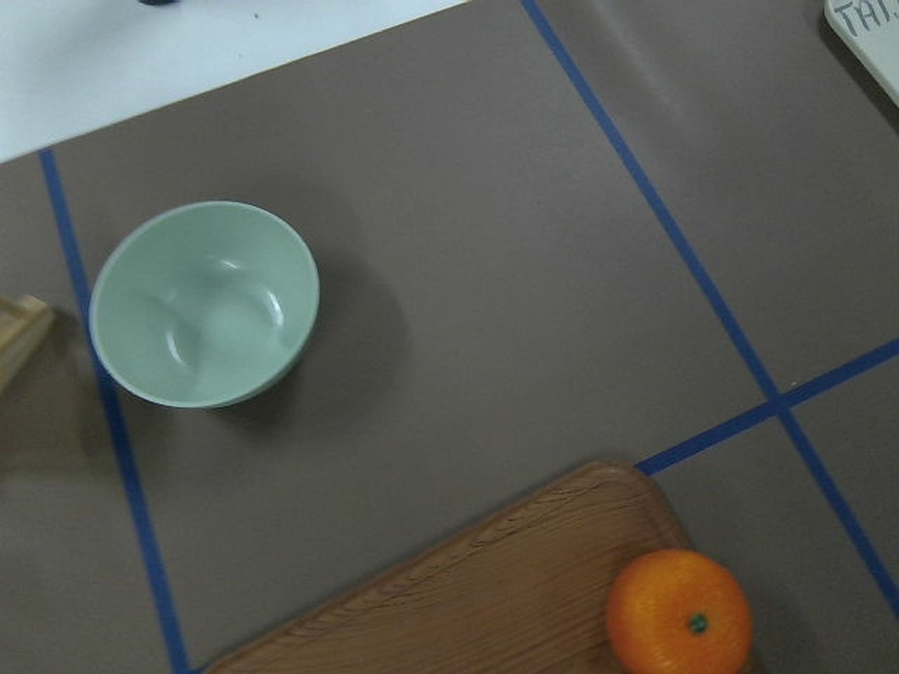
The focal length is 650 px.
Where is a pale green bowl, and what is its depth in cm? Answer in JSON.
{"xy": [205, 302], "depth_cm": 44.3}
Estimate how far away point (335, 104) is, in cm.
51.6
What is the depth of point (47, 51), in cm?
53.6
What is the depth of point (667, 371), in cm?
43.9
